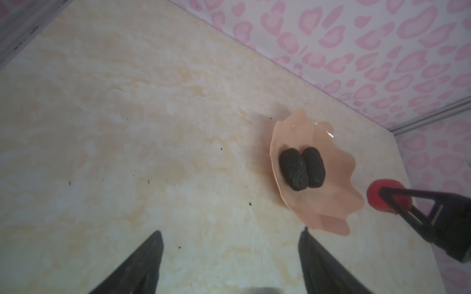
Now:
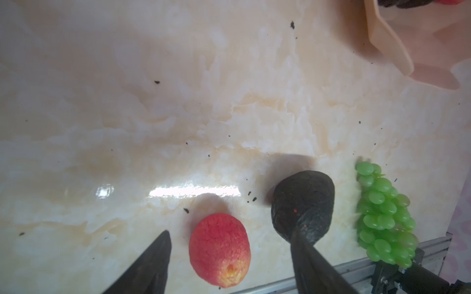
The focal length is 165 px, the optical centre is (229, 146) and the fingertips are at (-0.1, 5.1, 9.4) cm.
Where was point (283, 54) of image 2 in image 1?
[247, 219]
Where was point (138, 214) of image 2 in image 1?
out of view
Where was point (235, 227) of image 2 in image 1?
out of view
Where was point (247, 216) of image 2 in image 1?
out of view
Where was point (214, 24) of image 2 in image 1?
[209, 212]
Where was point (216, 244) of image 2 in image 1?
out of view
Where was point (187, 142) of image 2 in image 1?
[191, 285]
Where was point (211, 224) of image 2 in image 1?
out of view
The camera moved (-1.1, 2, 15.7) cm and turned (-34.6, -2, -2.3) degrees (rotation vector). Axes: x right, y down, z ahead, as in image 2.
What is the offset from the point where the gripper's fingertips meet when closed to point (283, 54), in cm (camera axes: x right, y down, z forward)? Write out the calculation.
Same point in image 1: (247, 219)
Lens distortion: small, but non-square pixels can throw off triangulation
Depth ~ 16.6 cm
Right of the camera ~ 5.4 cm
Down from the camera ~ -8.8 cm
From the fingertips = (right, down, depth) - fingertips = (5.4, -8.8, 16.6) - (-0.1, 5.1, 9.4) = (5.5, -13.9, 7.2) cm
Between the fingers? no
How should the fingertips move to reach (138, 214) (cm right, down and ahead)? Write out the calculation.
Same point in image 1: out of view, so can't triangulate
Depth ~ 14.0 cm
Right of the camera ~ -7.7 cm
Down from the camera ~ 5.4 cm
From the fingertips = (right, down, depth) - fingertips = (-7.7, 5.4, 14.0) - (-0.1, 5.1, 9.4) = (-7.6, 0.3, 4.6) cm
Between the fingers? no
